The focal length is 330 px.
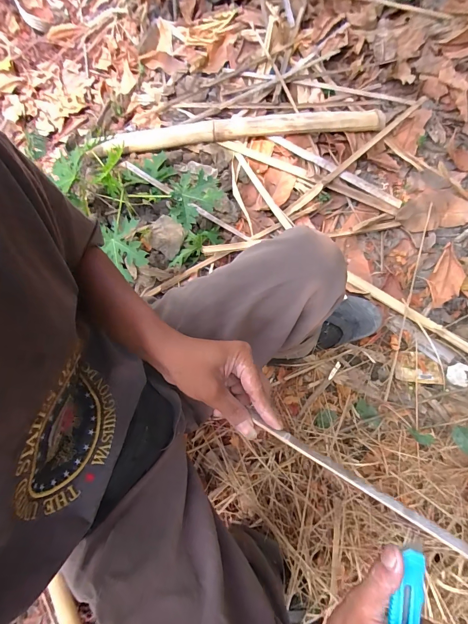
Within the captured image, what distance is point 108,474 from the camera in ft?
1.237

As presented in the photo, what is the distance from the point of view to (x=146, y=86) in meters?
1.155

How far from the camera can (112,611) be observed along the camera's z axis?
0.359 m

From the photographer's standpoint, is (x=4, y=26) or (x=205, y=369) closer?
(x=205, y=369)

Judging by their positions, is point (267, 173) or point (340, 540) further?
point (267, 173)

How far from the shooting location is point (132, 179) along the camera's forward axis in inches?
35.05

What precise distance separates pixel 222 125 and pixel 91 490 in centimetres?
97.2

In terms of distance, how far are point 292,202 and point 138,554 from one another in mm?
906

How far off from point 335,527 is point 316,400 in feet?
0.833

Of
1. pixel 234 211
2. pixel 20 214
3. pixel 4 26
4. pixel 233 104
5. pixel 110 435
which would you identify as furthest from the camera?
pixel 4 26

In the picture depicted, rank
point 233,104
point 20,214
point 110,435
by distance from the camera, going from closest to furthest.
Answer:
point 20,214
point 110,435
point 233,104

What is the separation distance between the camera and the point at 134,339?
0.344 m

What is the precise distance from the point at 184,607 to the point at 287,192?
3.125ft

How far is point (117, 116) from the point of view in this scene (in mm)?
1072

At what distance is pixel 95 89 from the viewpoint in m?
1.429

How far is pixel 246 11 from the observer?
3.898 ft

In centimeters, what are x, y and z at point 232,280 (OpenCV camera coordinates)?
(-0.2, -4.0, 42.1)

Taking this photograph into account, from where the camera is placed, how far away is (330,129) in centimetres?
101.0

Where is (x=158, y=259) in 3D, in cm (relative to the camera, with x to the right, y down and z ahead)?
(-19.3, -13.4, 84.3)

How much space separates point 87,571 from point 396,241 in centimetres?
98.2

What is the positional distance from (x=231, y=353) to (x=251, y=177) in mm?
796

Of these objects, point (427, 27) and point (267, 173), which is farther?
point (427, 27)

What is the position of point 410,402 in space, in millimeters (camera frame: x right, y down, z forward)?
(416, 212, 779)
